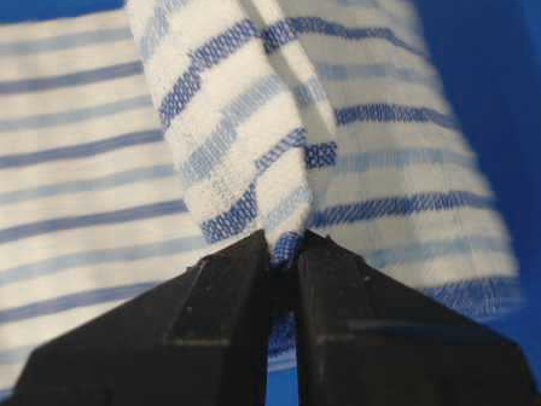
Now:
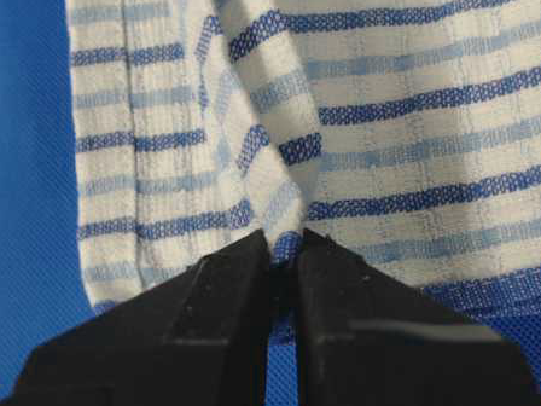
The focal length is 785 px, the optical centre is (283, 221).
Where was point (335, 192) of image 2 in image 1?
[69, 290]
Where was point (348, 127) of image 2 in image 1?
[79, 233]
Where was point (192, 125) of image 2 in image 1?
out of view
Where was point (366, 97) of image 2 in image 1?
[94, 206]
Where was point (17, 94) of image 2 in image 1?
out of view
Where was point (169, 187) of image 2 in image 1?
out of view
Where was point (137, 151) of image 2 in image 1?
out of view
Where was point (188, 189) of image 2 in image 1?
out of view
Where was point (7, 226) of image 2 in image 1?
out of view
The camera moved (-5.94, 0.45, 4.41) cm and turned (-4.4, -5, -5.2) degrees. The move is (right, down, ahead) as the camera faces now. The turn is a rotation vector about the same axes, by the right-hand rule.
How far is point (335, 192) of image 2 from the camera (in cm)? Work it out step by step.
Same point in image 1: (69, 290)
Lens distortion: small
Without the rotation = (69, 290) rotated by (4.4, 5, 5.2) degrees = (139, 213)
Disparity in x = 139 − 335 = -196 px
Pixels from centre = 139 − 283 = -144 px
Depth = (focal length × move right − pixels from centre × move ahead) ÷ disparity = (785 × (-5.94) − (-144) × 4.41) ÷ (-196) = (-4662.9 − (-635.04)) ÷ (-196) = -4027.86 ÷ (-196) = 20.6 cm
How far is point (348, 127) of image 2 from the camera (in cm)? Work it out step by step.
Same point in image 1: (79, 233)
Lens distortion: small
Without the rotation = (79, 233) rotated by (4.4, 5, 5.2) degrees = (153, 158)
Disparity in x = 153 − 348 = -195 px
Pixels from centre = 153 − 283 = -130 px
Depth = (focal length × move right − pixels from centre × move ahead) ÷ disparity = (785 × (-5.94) − (-130) × 4.41) ÷ (-195) = (-4662.9 − (-573.3)) ÷ (-195) = -4089.6 ÷ (-195) = 21.0 cm
